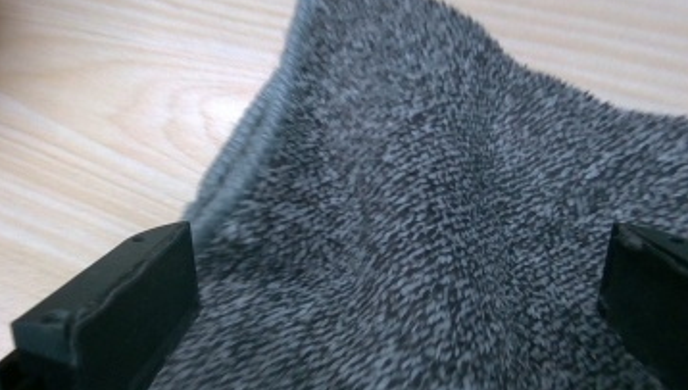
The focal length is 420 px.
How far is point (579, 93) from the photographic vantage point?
0.354 feet

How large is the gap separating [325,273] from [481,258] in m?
0.035

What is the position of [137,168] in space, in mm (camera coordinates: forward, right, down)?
(149, -72, -9)

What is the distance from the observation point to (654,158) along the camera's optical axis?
0.106m

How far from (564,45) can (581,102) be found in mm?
68

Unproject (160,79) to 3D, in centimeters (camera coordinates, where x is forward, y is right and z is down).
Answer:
(16.6, -7.1, -4.5)

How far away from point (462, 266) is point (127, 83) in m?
0.146

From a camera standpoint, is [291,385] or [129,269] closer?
[129,269]

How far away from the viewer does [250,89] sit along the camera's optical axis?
16.1cm

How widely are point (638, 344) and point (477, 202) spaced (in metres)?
0.042

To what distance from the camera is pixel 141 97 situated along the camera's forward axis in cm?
16.3

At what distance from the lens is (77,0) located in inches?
7.46

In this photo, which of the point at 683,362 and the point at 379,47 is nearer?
the point at 683,362

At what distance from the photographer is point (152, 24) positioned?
180mm

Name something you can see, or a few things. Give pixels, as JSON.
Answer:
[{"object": "cloth", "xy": [452, 170]}]

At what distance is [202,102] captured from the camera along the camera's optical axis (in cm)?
16.0

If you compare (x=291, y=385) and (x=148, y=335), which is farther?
(x=291, y=385)

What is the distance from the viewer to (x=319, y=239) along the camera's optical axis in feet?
0.335
